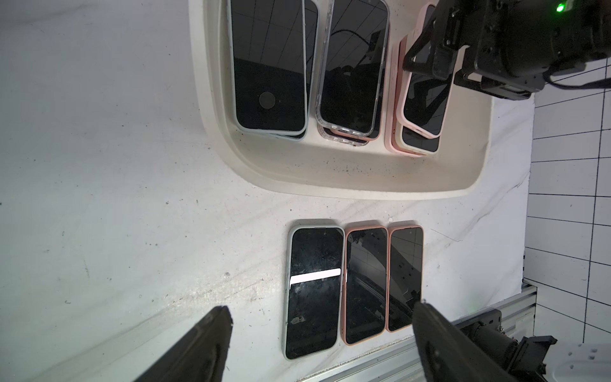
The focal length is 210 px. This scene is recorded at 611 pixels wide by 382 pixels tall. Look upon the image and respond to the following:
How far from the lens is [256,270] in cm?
23.8

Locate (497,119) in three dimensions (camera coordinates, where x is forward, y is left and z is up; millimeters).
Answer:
(451, -387, 141)

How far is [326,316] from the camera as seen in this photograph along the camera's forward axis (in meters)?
0.28

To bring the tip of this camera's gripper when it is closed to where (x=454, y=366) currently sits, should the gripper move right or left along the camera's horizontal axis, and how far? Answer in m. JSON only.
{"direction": "right", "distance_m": 0.043}

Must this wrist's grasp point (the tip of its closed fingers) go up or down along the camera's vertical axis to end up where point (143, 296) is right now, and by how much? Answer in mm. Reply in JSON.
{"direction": "down", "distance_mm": 39}

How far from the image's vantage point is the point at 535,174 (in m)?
0.56

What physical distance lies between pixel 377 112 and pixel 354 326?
0.887ft

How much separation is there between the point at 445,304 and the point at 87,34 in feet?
1.90

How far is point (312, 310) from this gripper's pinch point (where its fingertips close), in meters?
0.19

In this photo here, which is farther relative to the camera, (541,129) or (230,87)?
(541,129)

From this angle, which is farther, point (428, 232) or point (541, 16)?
point (428, 232)

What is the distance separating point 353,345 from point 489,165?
17.02 inches

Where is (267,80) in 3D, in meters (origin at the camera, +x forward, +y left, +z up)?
(0.211, 0.045, 0.102)

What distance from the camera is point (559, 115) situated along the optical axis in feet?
1.72

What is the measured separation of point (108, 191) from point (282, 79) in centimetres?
18.0

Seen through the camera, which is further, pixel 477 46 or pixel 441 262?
pixel 441 262

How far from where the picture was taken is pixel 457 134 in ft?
0.99

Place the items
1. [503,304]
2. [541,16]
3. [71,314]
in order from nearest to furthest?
1. [541,16]
2. [71,314]
3. [503,304]

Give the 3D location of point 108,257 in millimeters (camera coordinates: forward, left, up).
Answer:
(180, 174, -52)

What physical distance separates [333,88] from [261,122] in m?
0.09

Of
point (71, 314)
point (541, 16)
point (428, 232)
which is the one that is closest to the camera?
point (541, 16)

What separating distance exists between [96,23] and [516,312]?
86.0 cm

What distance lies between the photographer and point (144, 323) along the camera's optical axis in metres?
0.20

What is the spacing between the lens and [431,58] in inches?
6.96

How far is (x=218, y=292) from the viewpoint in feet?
0.73

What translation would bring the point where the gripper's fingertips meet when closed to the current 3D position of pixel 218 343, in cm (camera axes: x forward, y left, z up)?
(-1.0, 3.8, -0.6)

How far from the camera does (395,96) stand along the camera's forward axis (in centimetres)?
30.1
